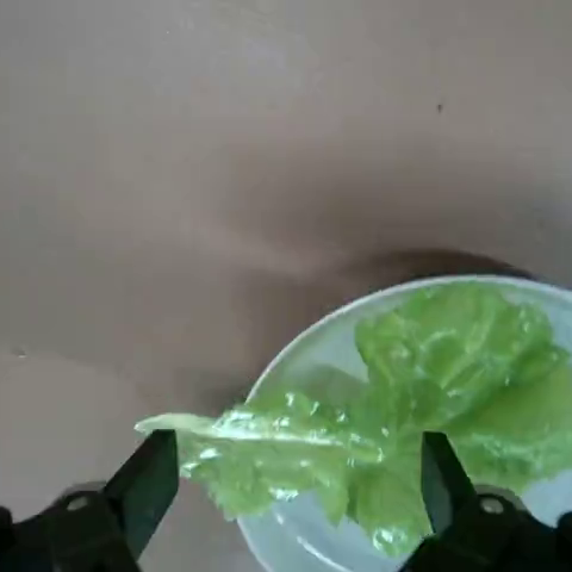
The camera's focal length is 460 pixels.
Move the end effector until it points at the lettuce at (420, 381) — how far in each direction, sideways and vertical? Give it in m.
Answer:
Slide 0.042 metres right and 0.017 metres up.
Along the direction of approach, how far does the lettuce at (420, 381) lie ahead of the tips? Give it in m.
Answer:
Around 0.015 metres forward.
